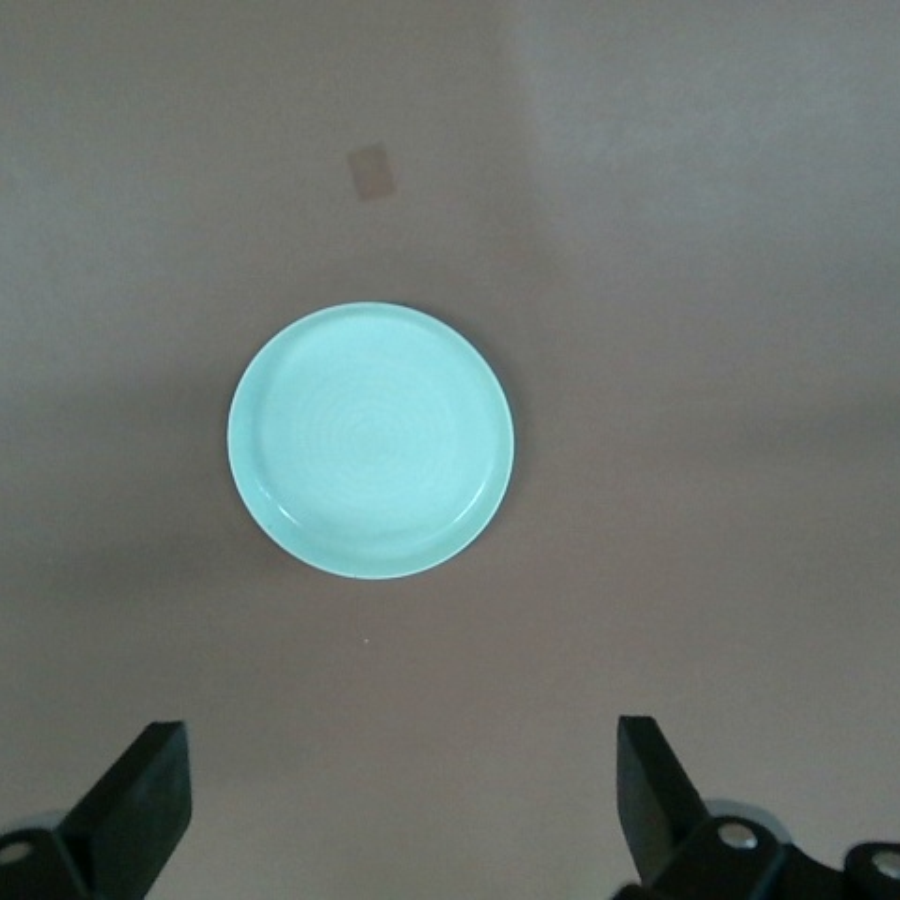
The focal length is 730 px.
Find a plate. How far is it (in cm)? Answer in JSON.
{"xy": [368, 439], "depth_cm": 48.3}
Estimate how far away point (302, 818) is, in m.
0.567
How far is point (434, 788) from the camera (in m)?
0.561
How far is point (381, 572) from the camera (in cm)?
50.0
